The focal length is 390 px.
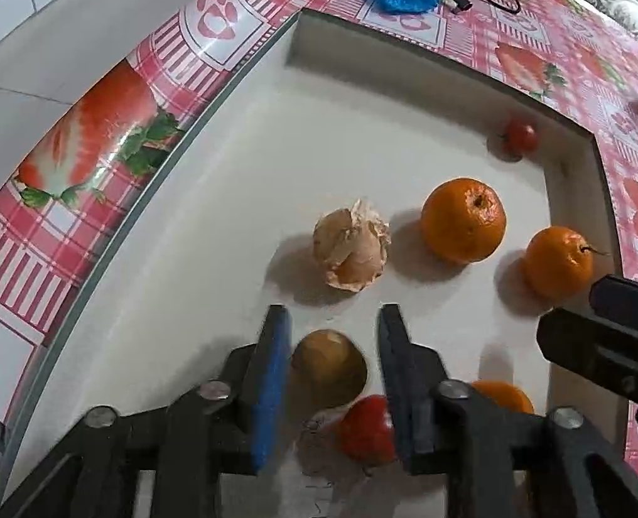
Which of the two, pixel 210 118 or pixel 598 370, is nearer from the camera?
pixel 598 370

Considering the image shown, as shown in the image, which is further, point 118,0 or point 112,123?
point 118,0

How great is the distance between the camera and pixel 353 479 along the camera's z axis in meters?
0.12

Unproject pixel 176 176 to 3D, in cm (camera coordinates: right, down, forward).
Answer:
(-5.7, -3.2, 14.5)

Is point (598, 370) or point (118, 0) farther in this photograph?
point (118, 0)

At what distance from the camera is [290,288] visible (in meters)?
0.15

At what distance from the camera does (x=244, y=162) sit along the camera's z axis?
180mm

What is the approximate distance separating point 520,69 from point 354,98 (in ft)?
0.61

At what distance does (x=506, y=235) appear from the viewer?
0.610ft

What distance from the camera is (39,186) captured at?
128 mm

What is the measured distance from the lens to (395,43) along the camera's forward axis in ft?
0.65

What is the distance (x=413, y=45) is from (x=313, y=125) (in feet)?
0.26

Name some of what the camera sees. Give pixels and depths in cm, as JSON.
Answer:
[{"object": "large orange", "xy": [461, 220], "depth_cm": 14.7}, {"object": "pink strawberry-print cloth", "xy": [102, 144], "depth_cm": 15.3}, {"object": "papery husked fruit", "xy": [351, 247], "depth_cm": 13.8}, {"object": "red tomato", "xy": [367, 425], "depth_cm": 11.3}, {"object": "white tray", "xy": [216, 181], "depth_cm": 17.2}, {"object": "stemmed orange", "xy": [557, 262], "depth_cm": 15.1}]

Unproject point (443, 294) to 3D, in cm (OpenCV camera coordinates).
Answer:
(5.4, 1.6, 16.4)

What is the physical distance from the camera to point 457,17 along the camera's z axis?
305 millimetres

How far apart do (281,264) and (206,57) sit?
5.48 inches

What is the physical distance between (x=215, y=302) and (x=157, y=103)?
0.11 metres

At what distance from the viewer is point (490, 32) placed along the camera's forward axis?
0.30 metres
